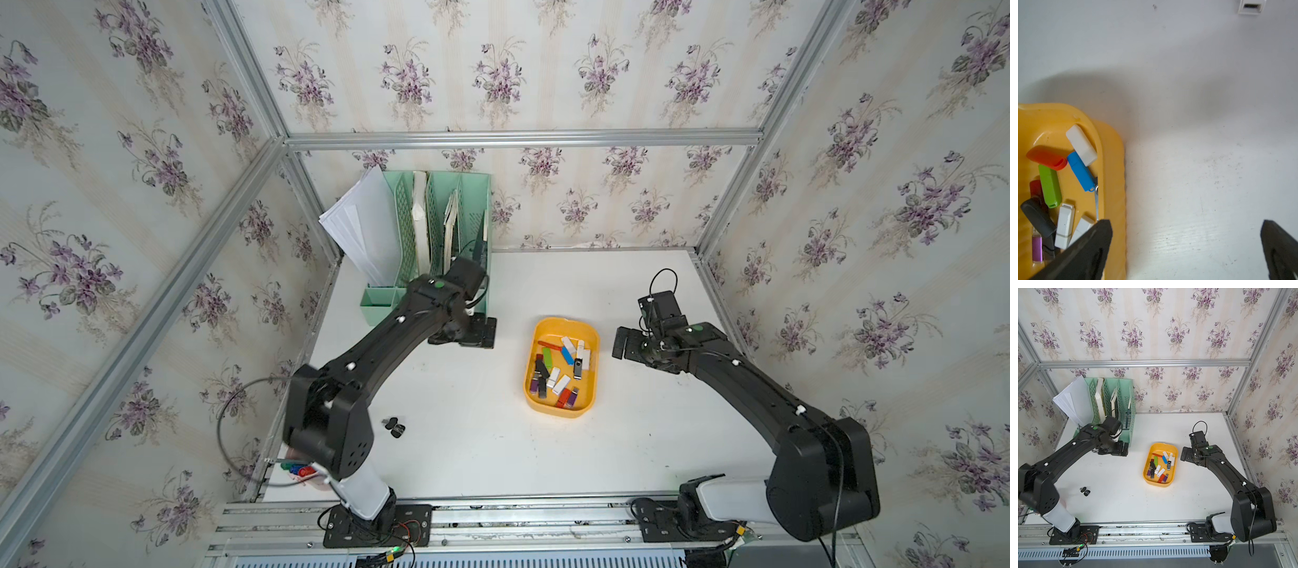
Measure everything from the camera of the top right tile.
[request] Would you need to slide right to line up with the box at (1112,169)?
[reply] no
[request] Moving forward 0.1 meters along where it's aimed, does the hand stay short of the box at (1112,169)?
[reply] no
